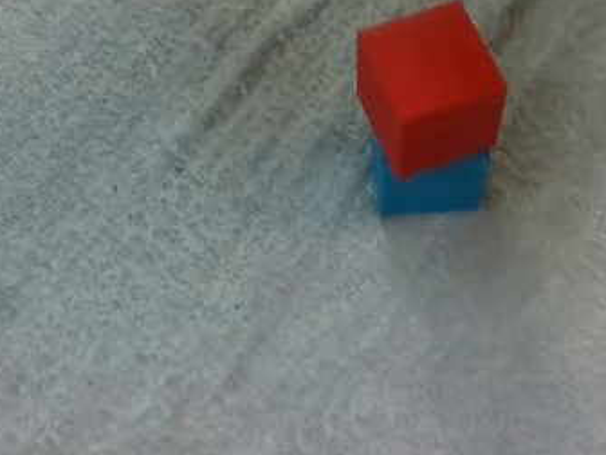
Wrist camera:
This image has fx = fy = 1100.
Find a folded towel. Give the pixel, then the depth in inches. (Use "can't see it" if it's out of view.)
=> can't see it
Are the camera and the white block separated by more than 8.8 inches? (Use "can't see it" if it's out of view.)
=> can't see it
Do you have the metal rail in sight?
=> No.
